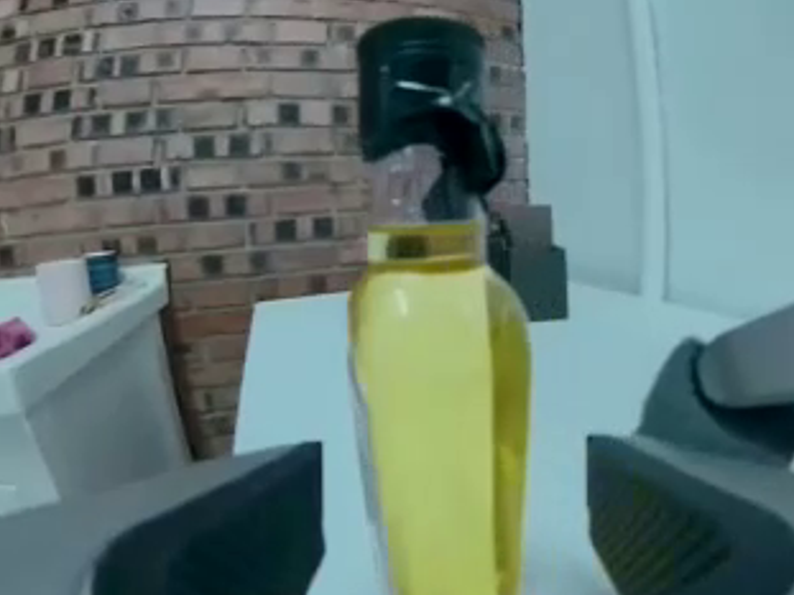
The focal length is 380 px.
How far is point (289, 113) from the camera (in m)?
0.725
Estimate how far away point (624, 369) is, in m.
0.350
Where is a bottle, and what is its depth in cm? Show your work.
Pixel: (437, 330)
Endpoints: (350, 361), (528, 343)
Size in the image = √((528 - 350)² + (361 - 343)²) = 179 px
True size ≈ 4.2 cm
Depth = focal length × true size / size in the image = 380 × 4.2 / 179 = 8.9 cm
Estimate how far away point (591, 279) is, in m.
0.763
